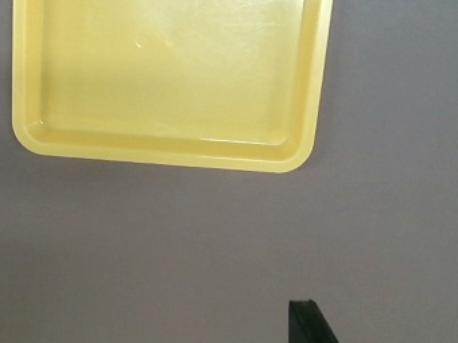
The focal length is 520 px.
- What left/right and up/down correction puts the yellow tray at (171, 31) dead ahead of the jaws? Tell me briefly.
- Slide 0.02 m right and 0.11 m up.
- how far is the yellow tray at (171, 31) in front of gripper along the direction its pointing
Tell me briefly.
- Close to 0.43 m.
